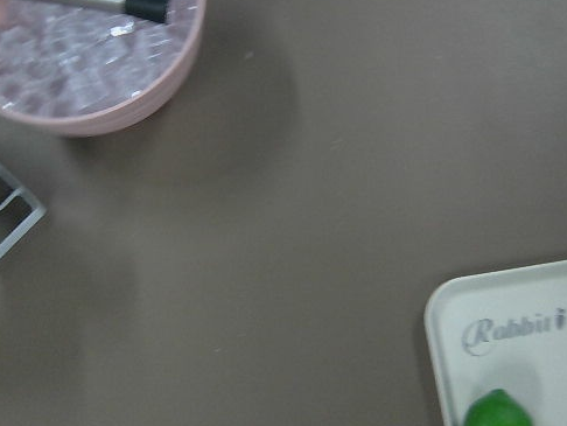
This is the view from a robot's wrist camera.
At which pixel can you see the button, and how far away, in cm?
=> button not visible
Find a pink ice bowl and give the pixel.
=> (77, 18)
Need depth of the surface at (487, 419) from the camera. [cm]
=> 38.4 centimeters
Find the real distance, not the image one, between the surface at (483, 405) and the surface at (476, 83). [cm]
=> 28.2 centimeters
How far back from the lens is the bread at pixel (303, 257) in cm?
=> not in this picture
